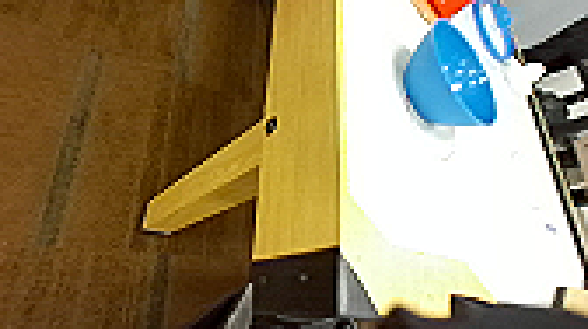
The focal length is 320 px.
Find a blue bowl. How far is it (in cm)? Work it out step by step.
Position in the image: (446, 82)
Edge pixels: (425, 39), (467, 124)
Apparent span = √((467 − 425)² + (124 − 39)²) = 95 px
Real span ≈ 11.8 cm
Depth = focal length × real span / apparent span = 320 × 11.8 / 95 = 39.7 cm
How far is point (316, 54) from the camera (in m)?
0.374
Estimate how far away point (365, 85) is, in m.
0.387
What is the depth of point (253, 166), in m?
0.448
